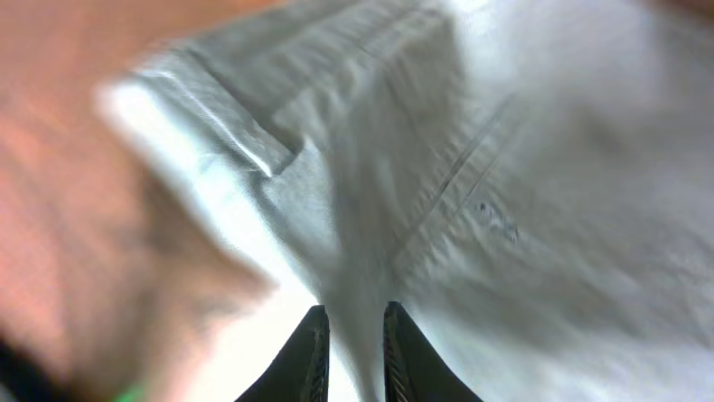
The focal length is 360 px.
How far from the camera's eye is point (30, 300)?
344 mm

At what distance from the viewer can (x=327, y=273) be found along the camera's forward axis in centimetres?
25.4

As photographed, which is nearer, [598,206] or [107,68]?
[598,206]

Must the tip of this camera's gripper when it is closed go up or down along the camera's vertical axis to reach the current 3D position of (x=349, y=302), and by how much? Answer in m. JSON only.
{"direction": "down", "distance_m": 0.036}

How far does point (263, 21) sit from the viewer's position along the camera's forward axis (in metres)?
0.248

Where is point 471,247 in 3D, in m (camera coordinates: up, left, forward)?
(-0.031, -0.077, 0.238)

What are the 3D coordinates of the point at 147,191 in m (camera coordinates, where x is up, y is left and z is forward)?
(0.007, 0.171, 0.299)

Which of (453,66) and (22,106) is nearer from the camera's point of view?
(453,66)

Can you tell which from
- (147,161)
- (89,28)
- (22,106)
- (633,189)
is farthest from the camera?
(22,106)

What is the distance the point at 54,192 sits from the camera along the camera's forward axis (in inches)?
13.07

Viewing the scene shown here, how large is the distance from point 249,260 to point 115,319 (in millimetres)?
146

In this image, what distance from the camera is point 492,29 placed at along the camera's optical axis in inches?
8.58

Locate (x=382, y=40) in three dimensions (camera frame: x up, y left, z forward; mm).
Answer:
(100, -18, 226)

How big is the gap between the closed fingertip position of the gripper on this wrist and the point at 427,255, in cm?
15.6

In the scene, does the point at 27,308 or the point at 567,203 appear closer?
the point at 567,203

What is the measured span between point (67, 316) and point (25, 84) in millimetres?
220

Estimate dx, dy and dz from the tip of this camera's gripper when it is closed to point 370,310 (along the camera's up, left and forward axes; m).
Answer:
(-0.041, -0.012, 0.153)

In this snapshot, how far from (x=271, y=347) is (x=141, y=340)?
12.6cm

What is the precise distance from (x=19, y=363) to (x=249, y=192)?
307mm

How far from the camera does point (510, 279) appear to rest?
0.234 meters

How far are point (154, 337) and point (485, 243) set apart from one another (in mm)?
278

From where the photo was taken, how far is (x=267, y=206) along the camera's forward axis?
0.850 ft

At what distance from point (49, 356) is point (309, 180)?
0.311 metres

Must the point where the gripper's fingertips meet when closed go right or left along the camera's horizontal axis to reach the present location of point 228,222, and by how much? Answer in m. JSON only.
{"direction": "left", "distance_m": 0.094}

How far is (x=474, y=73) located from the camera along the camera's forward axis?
0.222 metres

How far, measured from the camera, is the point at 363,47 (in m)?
0.229

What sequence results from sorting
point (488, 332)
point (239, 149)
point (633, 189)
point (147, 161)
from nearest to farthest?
point (633, 189) → point (488, 332) → point (239, 149) → point (147, 161)
